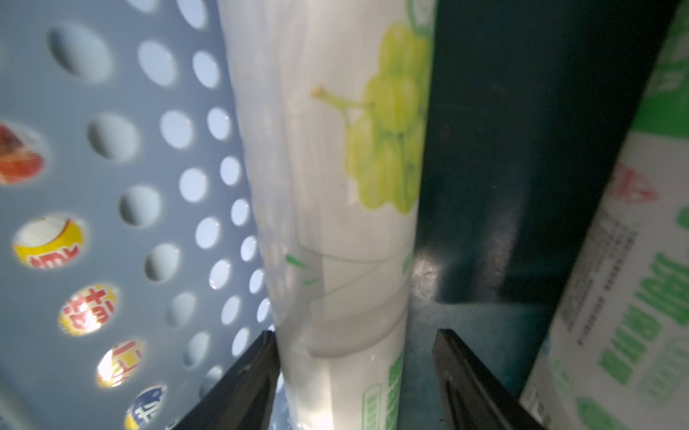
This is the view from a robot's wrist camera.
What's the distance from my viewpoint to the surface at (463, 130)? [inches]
3.4 in.
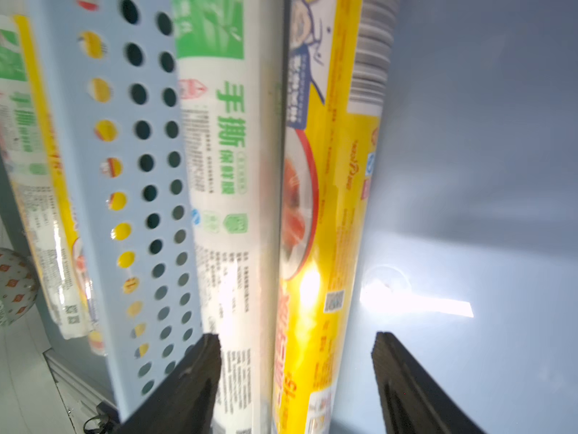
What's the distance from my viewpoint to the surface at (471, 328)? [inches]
5.0 in.
